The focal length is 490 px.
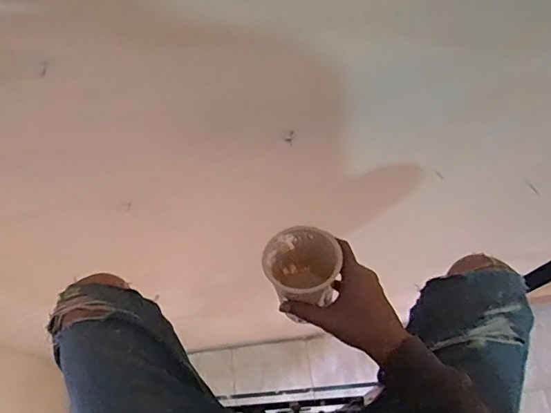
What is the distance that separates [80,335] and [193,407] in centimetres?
16.5

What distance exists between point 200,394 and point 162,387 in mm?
47

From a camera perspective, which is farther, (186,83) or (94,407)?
(186,83)

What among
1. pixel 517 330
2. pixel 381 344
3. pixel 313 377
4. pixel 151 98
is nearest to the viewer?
pixel 381 344

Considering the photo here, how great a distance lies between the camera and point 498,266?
0.655 m

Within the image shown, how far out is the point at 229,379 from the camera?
2515 millimetres

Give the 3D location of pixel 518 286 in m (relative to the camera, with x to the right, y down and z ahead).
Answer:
(0.317, 0.104, 0.636)

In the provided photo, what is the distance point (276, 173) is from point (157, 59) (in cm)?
75.0

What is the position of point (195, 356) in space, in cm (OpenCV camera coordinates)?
(-40.8, 76.5, 248.5)

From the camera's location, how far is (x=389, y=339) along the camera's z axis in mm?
548

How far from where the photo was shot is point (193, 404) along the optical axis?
0.575 m

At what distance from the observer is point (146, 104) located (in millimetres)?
682

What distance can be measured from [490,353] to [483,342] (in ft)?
0.049

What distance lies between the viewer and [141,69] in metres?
0.621

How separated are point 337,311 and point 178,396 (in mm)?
213

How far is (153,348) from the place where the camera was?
0.601 meters

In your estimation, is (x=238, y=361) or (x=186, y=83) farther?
(x=238, y=361)

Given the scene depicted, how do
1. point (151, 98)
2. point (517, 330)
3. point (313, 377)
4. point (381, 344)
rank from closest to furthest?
1. point (381, 344)
2. point (517, 330)
3. point (151, 98)
4. point (313, 377)

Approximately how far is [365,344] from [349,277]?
0.254 ft

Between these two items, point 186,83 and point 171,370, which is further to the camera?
point 186,83

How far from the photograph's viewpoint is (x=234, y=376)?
2.513 metres

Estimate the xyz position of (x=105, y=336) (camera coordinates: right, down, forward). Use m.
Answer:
(-0.206, 0.158, 0.592)

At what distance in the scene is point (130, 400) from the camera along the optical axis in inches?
22.23
